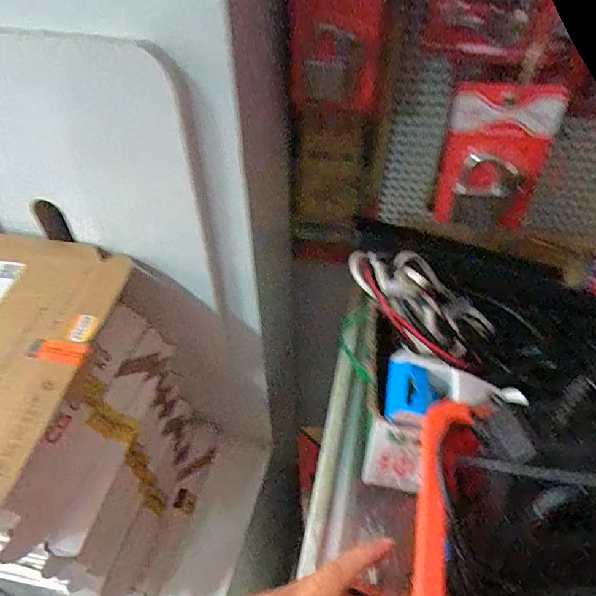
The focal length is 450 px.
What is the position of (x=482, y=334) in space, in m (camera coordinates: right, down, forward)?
(0.183, 0.036, 0.447)

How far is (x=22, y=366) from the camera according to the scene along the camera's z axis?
1.262ft

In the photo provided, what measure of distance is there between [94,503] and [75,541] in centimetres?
3.6

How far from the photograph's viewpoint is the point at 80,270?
0.462m

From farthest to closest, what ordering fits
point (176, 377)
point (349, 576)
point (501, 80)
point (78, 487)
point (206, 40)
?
point (176, 377) → point (78, 487) → point (501, 80) → point (206, 40) → point (349, 576)

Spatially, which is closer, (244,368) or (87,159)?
(87,159)

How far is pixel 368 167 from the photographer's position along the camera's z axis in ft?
1.860

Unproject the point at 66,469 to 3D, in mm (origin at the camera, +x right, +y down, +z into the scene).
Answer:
(-224, 166, 436)

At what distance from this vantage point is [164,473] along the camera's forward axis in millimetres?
636

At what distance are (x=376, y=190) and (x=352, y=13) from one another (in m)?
0.223

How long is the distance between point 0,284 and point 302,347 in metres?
0.417

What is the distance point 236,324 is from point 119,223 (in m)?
0.199

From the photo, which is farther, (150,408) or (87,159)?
(150,408)

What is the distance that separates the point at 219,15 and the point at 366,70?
193mm

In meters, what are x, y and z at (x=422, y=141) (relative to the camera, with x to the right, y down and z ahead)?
(0.149, -0.188, 0.540)

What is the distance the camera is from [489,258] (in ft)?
1.609

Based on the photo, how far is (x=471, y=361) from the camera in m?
0.381

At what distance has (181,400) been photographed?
64.7 centimetres

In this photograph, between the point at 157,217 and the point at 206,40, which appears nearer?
the point at 206,40

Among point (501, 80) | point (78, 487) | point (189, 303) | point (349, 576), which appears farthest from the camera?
point (189, 303)

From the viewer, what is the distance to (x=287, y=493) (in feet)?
2.488

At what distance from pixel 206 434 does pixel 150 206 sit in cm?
35.6

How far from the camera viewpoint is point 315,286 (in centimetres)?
67.2
